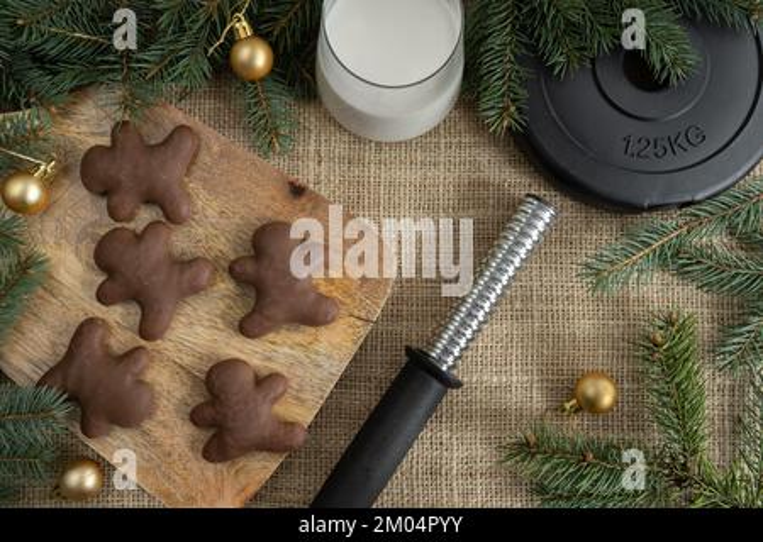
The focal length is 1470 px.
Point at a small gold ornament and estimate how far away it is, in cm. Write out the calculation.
Position in the image: (250, 53)
Edge pixels: (238, 16), (258, 80)
Size in pixels = sqrt((258 - 238)^2 + (80 - 16)^2) = 67 px
Actual size ≈ 4.2 cm
Distance from the camera = focal length * actual size / size in pixels = 1470 * 4.2 / 67 = 92.1 cm
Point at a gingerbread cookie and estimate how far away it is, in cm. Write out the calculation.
Position in the image: (148, 275)
Edge pixels: (102, 239), (182, 298)
Size in pixels = sqrt((182 - 102)^2 + (298 - 239)^2) = 99 px
Actual size ≈ 6.2 cm
Distance from the camera = focal length * actual size / size in pixels = 1470 * 6.2 / 99 = 92.1 cm
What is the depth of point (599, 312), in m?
0.960
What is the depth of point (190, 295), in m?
0.927
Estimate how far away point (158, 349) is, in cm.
92.9
